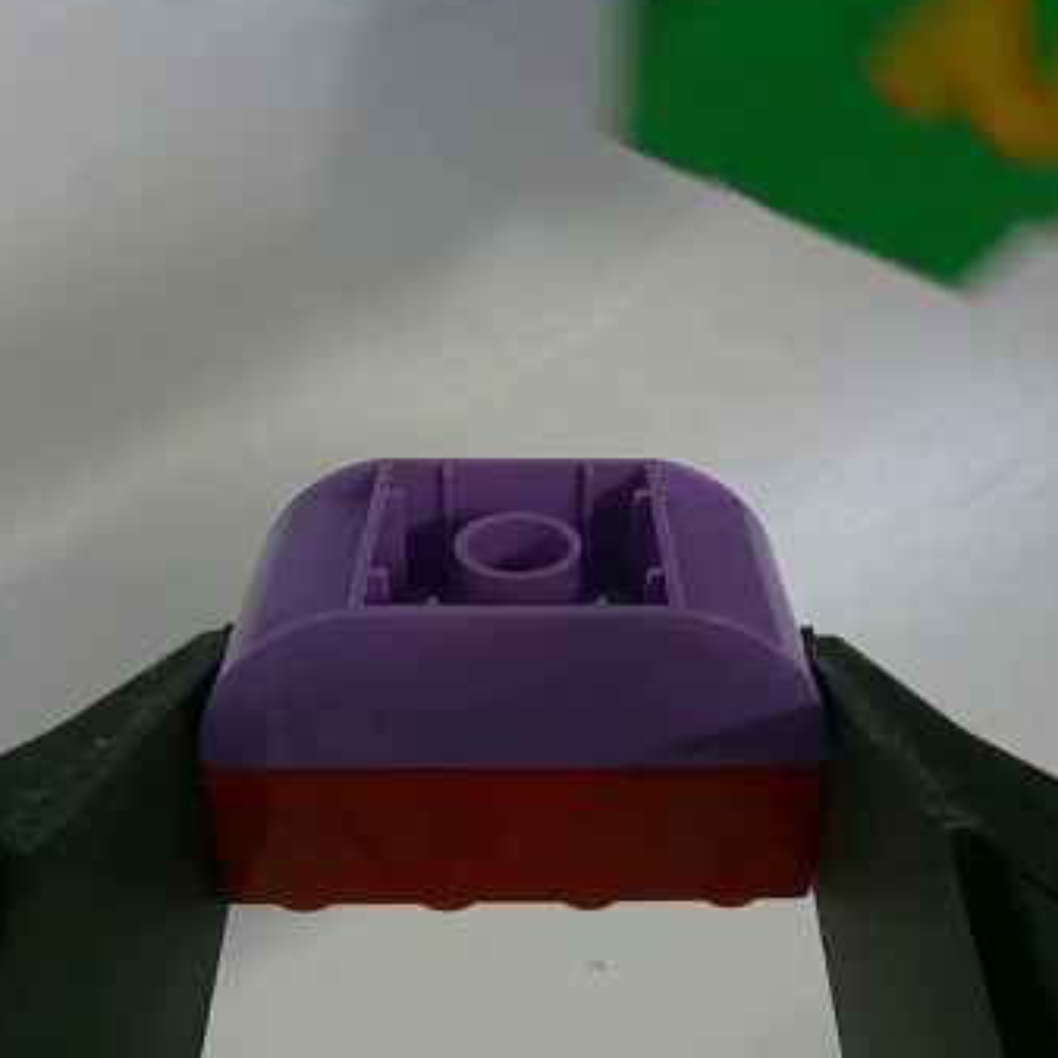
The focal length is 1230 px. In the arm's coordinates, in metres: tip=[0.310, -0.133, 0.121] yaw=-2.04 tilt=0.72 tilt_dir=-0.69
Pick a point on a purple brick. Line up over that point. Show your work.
Purple brick: pixel (513, 638)
Spot straight below the gripper: (524, 663)
Offset right in the image ≈ -0.005 m
Offset up in the image ≈ 0.012 m
Image right, in the arm's axes = (cos(yaw), sin(yaw)) = (cos(-2.04), sin(-2.04)) = (-0.452, -0.892)
Image up, in the arm's axes = (-sin(yaw), cos(yaw)) = (0.892, -0.452)
Move = offset right × image right + offset up × image up = -0.005 × (-0.452, -0.892) + 0.012 × (0.892, -0.452) = (0.013, -0.001) m
Goal = tip + move = (0.310, -0.133) + (0.013, -0.001) = (0.323, -0.134) m
Distance to move = √(0.013² + (-0.001)²) = 0.013 m
Lined up before the move (within 0.02 m)? 0.013 < 0.02, so yes
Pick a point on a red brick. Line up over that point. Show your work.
Red brick: pixel (510, 839)
Spot straight below the gripper: (524, 663)
Offset right in the image ≈ -0.005 m
Offset up in the image ≈ -0.010 m
Image right, in the arm's axes = (cos(yaw), sin(yaw)) = (cos(-2.04), sin(-2.04)) = (-0.452, -0.892)
Image up, in the arm's axes = (-sin(yaw), cos(yaw)) = (0.892, -0.452)
Move = offset right × image right + offset up × image up = -0.005 × (-0.452, -0.892) + (-0.010) × (0.892, -0.452) = (-0.007, 0.009) m
Goal = tip + move = (0.310, -0.133) + (-0.007, 0.009) = (0.303, -0.124) m
Distance to move = √((-0.007)² + 0.009²) = 0.011 m
Lined up before the move (within 0.02 m)? 0.011 < 0.02, so yes
